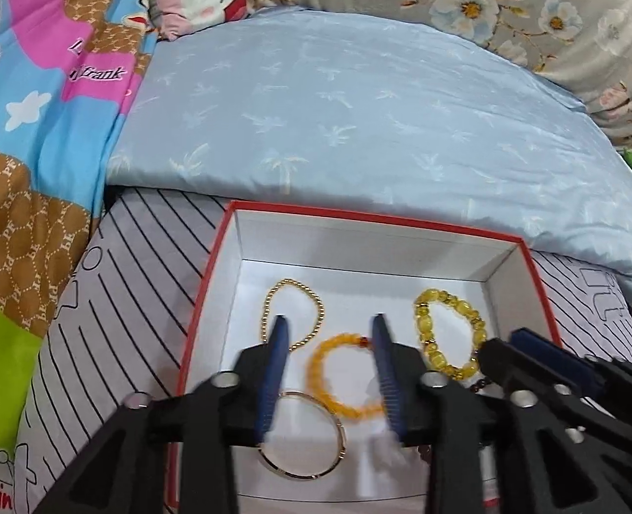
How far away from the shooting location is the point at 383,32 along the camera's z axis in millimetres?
642

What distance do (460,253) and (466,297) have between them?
0.046 m

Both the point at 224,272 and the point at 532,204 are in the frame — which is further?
the point at 532,204

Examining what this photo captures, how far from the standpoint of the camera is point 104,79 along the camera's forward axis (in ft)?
0.910

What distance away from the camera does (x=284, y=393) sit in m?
0.183

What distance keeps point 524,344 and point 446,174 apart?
0.702 feet

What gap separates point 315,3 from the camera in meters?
0.688

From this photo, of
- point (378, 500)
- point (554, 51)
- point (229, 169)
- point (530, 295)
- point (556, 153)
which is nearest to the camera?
point (378, 500)

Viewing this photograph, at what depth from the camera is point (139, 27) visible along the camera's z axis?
0.352 meters

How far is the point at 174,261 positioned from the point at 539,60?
3.899 ft

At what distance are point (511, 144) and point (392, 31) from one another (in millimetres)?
547

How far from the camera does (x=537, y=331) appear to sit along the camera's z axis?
0.175 m

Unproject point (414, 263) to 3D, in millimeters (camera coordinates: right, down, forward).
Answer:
(79, 6, 235)

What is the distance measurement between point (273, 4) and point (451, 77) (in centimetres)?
61.1

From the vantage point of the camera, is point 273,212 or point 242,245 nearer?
point 273,212

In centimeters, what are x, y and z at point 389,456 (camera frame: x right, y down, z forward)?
(4.6, 13.0, 16.2)

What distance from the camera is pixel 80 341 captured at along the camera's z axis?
17.7cm

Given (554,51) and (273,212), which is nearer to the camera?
(273,212)

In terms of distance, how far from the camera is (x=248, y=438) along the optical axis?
0.066 m

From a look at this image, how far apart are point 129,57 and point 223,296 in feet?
1.314

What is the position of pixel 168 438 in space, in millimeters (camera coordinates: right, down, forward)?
(-42, 51, 67)

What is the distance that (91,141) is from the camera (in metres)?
0.240

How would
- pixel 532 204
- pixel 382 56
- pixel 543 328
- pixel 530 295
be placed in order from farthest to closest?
pixel 382 56 → pixel 532 204 → pixel 530 295 → pixel 543 328
